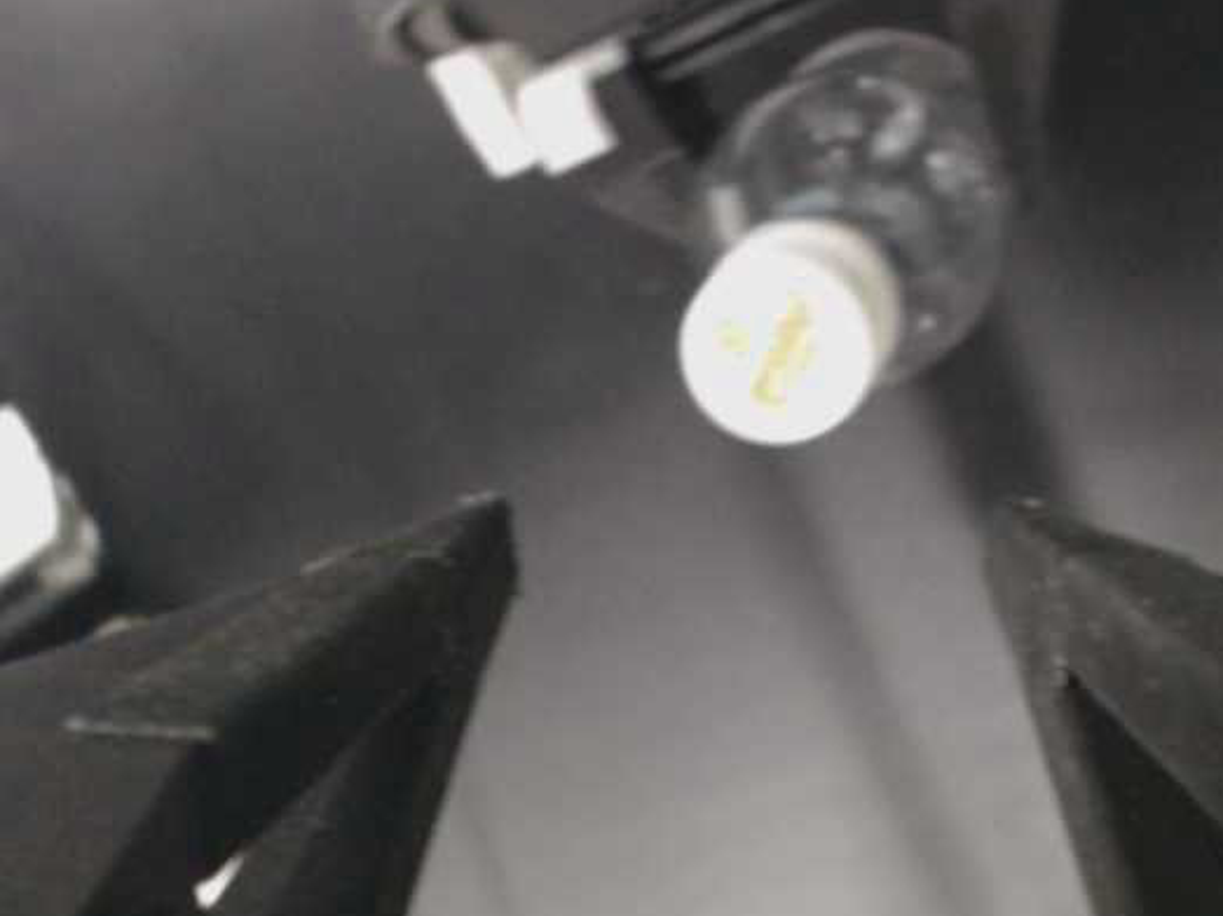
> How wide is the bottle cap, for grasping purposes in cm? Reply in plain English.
I'd estimate 3.1 centimetres.
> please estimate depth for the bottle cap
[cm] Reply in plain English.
Its depth is about 23.6 centimetres.
